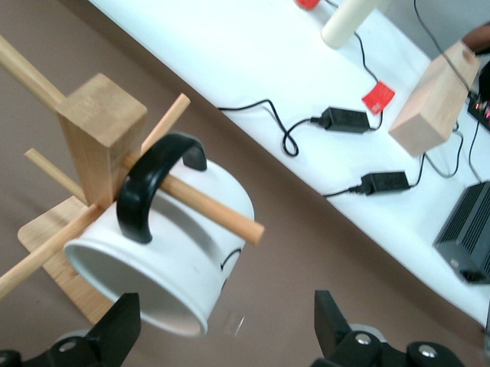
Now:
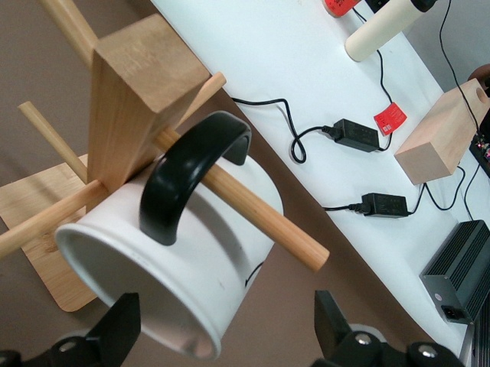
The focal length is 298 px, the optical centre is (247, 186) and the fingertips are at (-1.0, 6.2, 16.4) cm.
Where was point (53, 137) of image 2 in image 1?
[56, 175]
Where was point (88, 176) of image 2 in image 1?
[88, 202]
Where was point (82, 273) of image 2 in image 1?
[94, 282]
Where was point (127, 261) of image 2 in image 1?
[116, 261]
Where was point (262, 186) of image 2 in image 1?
[226, 185]
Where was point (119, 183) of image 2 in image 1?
[109, 203]
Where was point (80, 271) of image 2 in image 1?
[93, 280]
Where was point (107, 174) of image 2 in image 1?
[99, 198]
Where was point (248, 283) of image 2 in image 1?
[224, 267]
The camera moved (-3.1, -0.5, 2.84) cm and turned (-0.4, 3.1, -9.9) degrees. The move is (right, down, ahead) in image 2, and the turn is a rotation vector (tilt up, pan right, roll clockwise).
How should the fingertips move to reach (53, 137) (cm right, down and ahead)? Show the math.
In image 1: (56, 175)
Lens distortion: small
Corrected for the turn = (56, 175) rotated by (0.4, -3.1, 9.9) degrees = (38, 137)
Disparity in x = 38 - 53 = -15 px
Pixels from centre = 38 - 247 = -209 px
Depth = (focal length * move right - pixels from centre * move ahead) / disparity = (298 * (-3.1) - (-209) * 2.84) / (-15) = (-923.8 - (-593.56)) / (-15) = -330.24 / (-15) = 22.0 cm
Right of the camera ≈ -14.5 cm
Down from the camera ≈ -3.7 cm
Offset = (right, down, depth) - fingertips = (-14.5, -3.7, 22.0) - (-1.0, 6.2, 16.4) = (-13.5, -9.9, 5.6) cm
Between the fingers? no
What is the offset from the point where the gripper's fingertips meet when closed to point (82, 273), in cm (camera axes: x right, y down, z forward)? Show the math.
In image 1: (94, 282)
Lens distortion: small
Corrected for the turn = (94, 282) rotated by (0.4, -3.1, 9.9) degrees = (59, 253)
Disparity in x = 59 - 82 = -23 px
Pixels from centre = 59 - 247 = -188 px
Depth = (focal length * move right - pixels from centre * move ahead) / disparity = (298 * (-3.1) - (-188) * 2.84) / (-23) = (-923.8 - (-533.92)) / (-23) = -389.88 / (-23) = 17.0 cm
Right of the camera = (x - centre x) * depth / focal length = (82 - 247) * 17.0 / 298 = -9.4 cm
Down from the camera = (y - centre y) * depth / focal length = (273 - 186) * 17.0 / 298 = 5.0 cm
Offset = (right, down, depth) - fingertips = (-9.4, 5.0, 17.0) - (-1.0, 6.2, 16.4) = (-8.4, -1.2, 0.6) cm
Between the fingers? no
